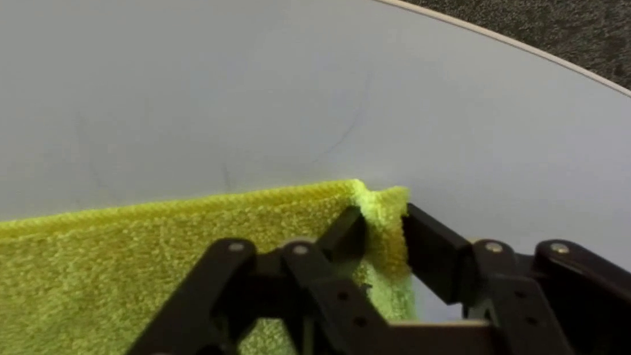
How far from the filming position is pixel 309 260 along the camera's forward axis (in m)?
0.12

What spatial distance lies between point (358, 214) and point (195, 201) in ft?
0.20

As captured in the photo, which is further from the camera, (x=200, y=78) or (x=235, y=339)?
(x=200, y=78)

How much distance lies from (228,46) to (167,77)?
2.5 cm

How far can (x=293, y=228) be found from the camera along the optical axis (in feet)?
0.52

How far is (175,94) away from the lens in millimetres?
148

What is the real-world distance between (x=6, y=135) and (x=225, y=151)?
7.6cm

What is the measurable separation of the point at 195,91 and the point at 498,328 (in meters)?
0.12

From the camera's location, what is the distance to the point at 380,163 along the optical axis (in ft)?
0.53

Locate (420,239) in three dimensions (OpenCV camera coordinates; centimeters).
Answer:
(3.6, 2.1, 14.5)

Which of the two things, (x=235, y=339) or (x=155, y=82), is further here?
(x=155, y=82)

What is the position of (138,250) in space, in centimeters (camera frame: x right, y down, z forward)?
(-6.5, 2.7, 15.3)

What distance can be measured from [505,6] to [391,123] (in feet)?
2.91

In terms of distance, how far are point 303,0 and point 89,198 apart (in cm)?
10.5

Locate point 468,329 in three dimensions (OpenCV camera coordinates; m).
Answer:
(0.033, 0.033, 0.093)

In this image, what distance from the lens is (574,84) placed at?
0.17m

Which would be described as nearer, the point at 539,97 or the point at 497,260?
the point at 497,260

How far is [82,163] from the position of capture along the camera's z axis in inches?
5.86

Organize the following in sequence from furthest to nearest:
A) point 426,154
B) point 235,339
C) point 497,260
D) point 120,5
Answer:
point 426,154, point 120,5, point 497,260, point 235,339

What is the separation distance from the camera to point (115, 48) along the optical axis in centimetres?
14.3

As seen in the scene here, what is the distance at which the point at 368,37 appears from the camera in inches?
6.01

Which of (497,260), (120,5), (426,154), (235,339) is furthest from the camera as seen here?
(426,154)

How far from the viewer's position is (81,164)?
14.9 centimetres
